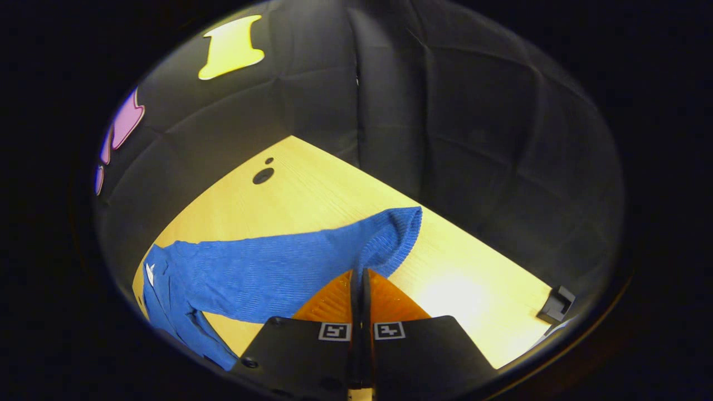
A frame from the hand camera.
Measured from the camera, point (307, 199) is 277 millimeters away.
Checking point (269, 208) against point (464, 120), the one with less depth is point (269, 208).
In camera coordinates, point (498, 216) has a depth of 509 millimeters.
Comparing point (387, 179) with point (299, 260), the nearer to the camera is point (299, 260).
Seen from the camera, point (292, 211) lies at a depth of 264 millimeters.
